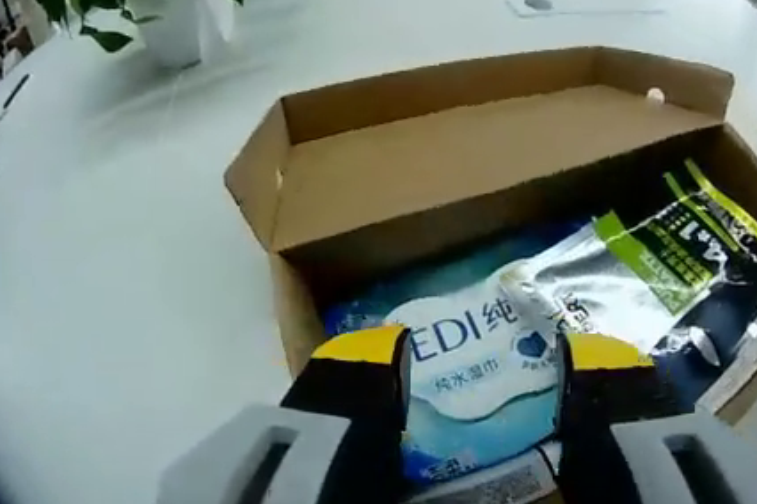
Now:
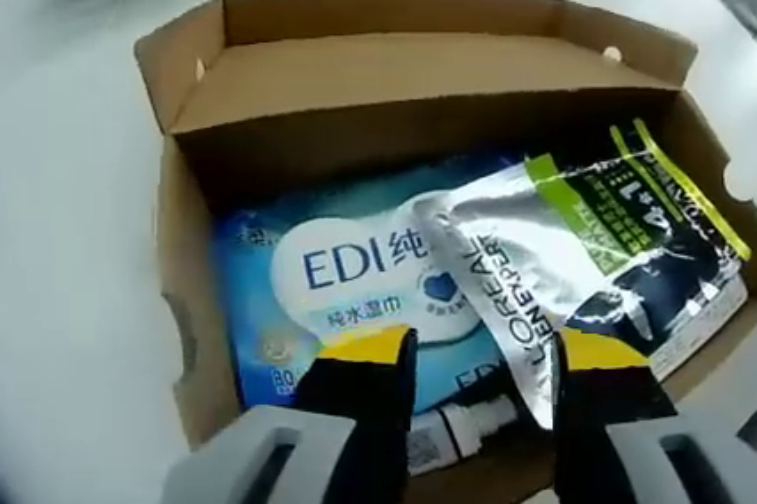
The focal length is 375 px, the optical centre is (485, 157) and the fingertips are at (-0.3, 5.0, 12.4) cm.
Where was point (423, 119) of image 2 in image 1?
[498, 201]
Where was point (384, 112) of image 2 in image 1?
[464, 205]
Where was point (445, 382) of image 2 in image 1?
[543, 423]
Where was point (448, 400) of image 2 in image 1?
[547, 438]
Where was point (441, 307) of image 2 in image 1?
[534, 363]
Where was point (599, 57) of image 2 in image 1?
[644, 100]
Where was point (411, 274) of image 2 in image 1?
[505, 337]
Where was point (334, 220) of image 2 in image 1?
[430, 299]
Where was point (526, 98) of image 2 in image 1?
[589, 168]
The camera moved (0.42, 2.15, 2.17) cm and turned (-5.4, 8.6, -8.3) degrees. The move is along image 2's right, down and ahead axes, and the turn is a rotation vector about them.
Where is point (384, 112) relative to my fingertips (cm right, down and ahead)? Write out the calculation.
Match in image 1: (464, 205)
Lens distortion: small
Corrected for the turn = (464, 205) rotated by (5.4, -8.6, 8.3) degrees = (403, 162)
Shift in y = 162 - 112 = 50 px
Pixels from centre = 162 - 157 = 5 px
Depth = (focal length * move down - pixels from centre * move ahead) / shift = (375 * 2.15 - 5 * 2.17) / 50 = (806.25 - 10.85) / 50 = 795.4 / 50 = 15.9 cm
Right of the camera = (x - centre x) * depth / focal length = (384 - 485) * 15.9 / 375 = -4.3 cm
Down from the camera = (y - centre y) * depth / focal length = (112 - 157) * 15.9 / 375 = -1.9 cm
From the fingertips = (right, down, depth) - fingertips = (-4.3, -1.9, 15.9) - (-0.3, 5.0, 12.4) = (-4.0, -6.9, 3.5) cm
Between the fingers? no
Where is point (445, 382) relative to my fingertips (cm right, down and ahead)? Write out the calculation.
Match in image 1: (543, 423)
Lens distortion: too large to triangulate
Depth by eye ≈ 14.0 cm
Right of the camera ≈ -1.7 cm
Down from the camera ≈ 9.7 cm
From the fingertips = (right, down, depth) - fingertips = (-1.7, 9.7, 14.0) - (-0.3, 5.0, 12.4) = (-1.4, 4.7, 1.6) cm
Between the fingers? no
